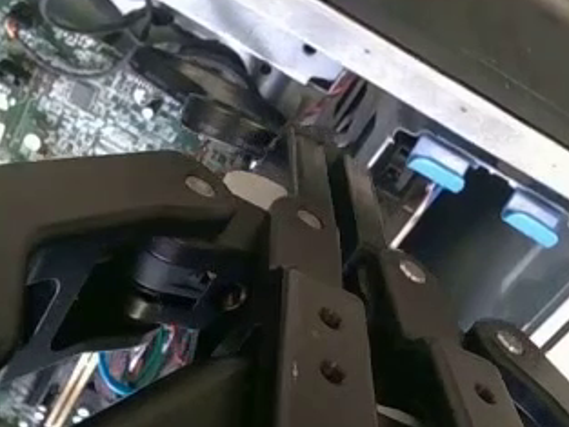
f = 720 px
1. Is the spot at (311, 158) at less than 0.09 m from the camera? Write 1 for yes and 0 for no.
0
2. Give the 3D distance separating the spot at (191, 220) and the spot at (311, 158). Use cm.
5.0 cm
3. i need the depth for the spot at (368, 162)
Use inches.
8.1 in
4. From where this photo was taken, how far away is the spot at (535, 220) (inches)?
7.8 in
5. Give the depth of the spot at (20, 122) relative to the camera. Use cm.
37.0 cm
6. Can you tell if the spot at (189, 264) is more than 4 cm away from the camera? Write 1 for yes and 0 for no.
1
